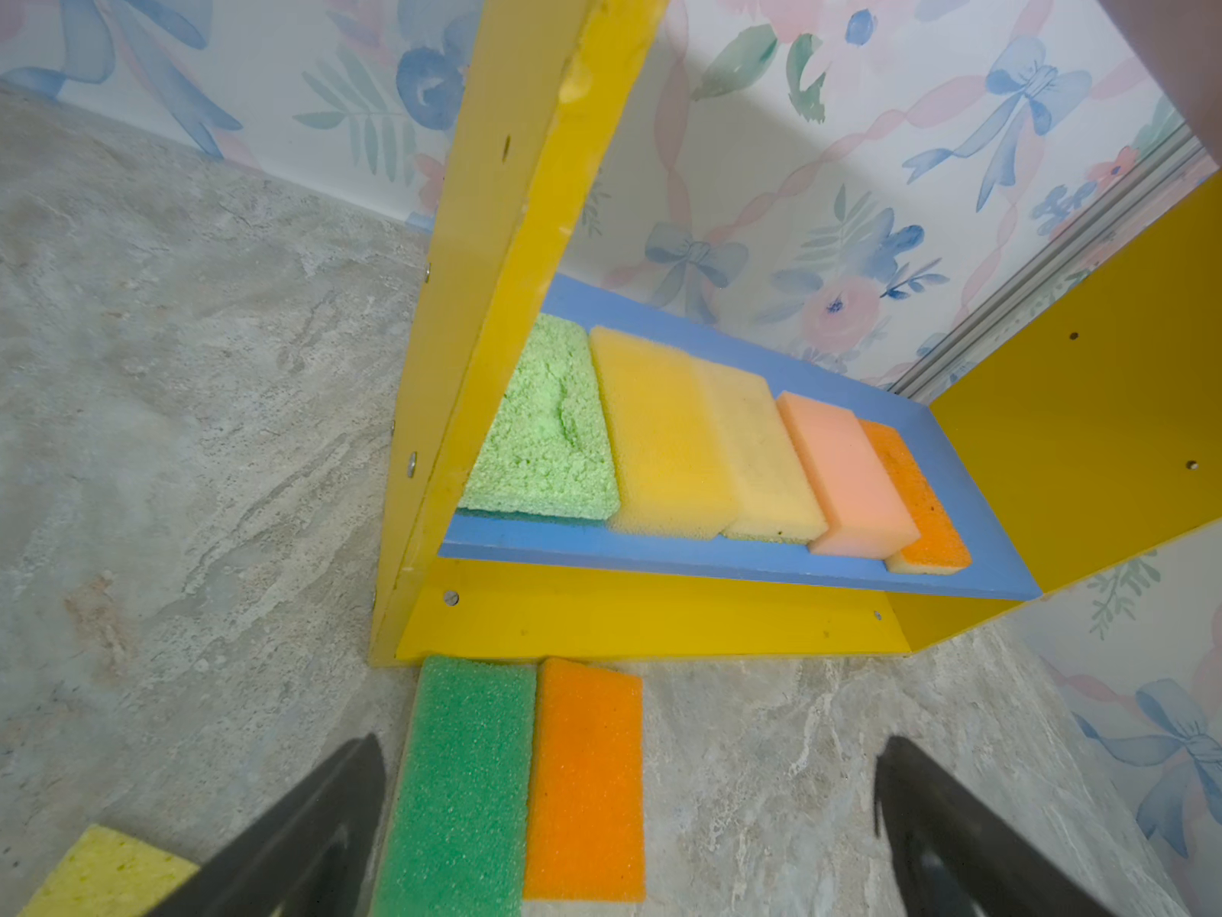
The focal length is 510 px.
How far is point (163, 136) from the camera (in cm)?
45.7
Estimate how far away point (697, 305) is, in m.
0.72
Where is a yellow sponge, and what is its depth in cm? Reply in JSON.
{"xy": [677, 494], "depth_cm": 24.6}
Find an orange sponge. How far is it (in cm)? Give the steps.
Pixel: (586, 797)
Endpoints: (531, 778), (642, 781)
Size in pixels = √((642 - 531)² + (781 - 778)²) = 111 px
Actual size ≈ 6.9 cm
Distance from the camera = focal length · actual size / size in pixels = 510 · 6.9 / 111 = 31.7 cm
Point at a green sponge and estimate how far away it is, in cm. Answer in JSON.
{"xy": [545, 466], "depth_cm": 22.4}
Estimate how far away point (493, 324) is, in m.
0.13
